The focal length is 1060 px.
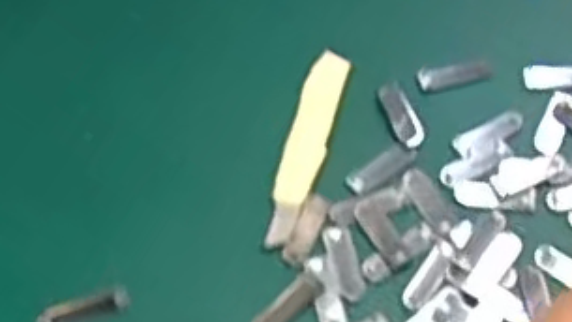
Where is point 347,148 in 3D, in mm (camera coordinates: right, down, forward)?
(22, -4, 377)

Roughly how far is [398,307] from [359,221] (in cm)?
3.5

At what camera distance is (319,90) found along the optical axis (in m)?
0.387

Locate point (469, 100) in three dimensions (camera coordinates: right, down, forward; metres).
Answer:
(0.067, -0.022, 0.384)

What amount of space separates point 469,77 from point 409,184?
5.3 cm

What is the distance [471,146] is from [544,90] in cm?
3.8

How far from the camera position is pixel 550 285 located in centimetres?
33.9

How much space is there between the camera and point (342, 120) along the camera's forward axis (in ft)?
1.262

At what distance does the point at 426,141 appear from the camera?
37.5 cm

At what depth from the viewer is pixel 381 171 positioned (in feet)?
1.215

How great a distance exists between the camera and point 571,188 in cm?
35.7

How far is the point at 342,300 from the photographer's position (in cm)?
34.4

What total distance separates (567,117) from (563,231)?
0.049 m

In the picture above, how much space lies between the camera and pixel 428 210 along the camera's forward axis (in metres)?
0.358

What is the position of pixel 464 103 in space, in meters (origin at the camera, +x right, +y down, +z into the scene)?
(0.065, -0.021, 0.383)

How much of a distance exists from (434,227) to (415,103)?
5.3 cm

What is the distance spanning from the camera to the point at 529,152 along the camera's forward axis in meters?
0.369

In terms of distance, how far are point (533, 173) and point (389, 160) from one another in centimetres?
5.1
